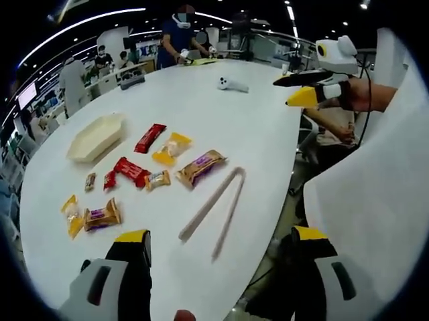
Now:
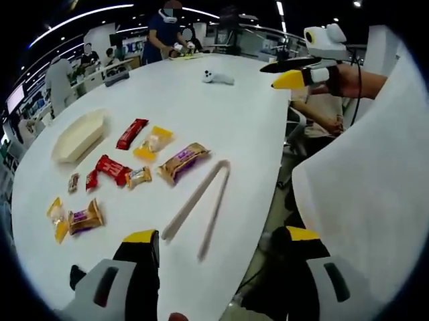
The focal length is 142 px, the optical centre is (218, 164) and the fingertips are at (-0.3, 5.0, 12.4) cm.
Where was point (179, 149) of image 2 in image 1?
[197, 155]
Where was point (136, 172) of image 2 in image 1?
[155, 176]
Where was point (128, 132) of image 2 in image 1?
[146, 136]
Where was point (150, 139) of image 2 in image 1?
[169, 144]
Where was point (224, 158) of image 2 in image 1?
[238, 165]
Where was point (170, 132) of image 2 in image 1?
[188, 138]
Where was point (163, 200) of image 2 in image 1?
[180, 203]
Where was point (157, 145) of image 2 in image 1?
[176, 150]
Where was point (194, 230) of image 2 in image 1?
[209, 232]
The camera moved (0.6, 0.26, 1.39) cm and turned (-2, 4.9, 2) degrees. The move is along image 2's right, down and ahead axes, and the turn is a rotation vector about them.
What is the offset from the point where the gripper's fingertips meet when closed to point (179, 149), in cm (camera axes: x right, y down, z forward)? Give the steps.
In image 1: (197, 155)
Lens distortion: small
Corrected for the turn = (197, 155) rotated by (2, -4.9, -2) degrees = (184, 151)
Parallax in x = 184 - 179 = 5 px, too small to triangulate
Depth ~ 24.3 cm
Right of the camera ~ -6.8 cm
Down from the camera ~ -2.7 cm
From the fingertips = (right, down, depth) - fingertips = (-6.8, -2.7, 24.3) - (-0.3, 5.0, 12.4) = (-6.5, -7.7, 11.9) cm
Would closing now pinch that exact spot? no
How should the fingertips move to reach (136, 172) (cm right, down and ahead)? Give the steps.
In image 1: (155, 176)
Lens distortion: too large to triangulate
Depth ~ 19.1 cm
Right of the camera ~ -12.5 cm
Down from the camera ~ 1.3 cm
From the fingertips = (right, down, depth) - fingertips = (-12.5, 1.3, 19.1) - (-0.3, 5.0, 12.4) = (-12.2, -3.7, 6.7) cm
Would closing now pinch that exact spot? no
